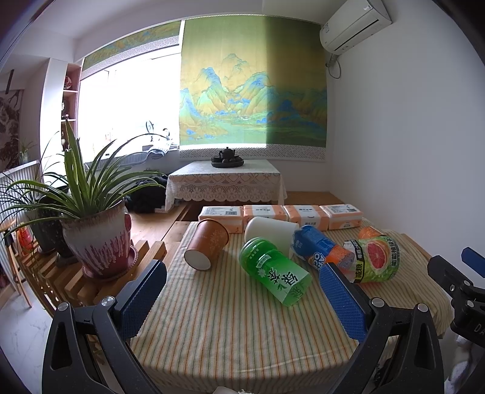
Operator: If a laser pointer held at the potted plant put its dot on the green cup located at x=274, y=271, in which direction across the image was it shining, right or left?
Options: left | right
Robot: right
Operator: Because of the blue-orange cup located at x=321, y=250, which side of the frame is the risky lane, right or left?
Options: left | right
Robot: right
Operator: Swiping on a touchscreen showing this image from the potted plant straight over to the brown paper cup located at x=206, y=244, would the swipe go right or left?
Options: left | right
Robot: right
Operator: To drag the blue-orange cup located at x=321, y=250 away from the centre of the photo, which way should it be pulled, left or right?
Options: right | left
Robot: right
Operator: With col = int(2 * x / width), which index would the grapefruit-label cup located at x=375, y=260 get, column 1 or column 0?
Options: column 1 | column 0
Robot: column 1
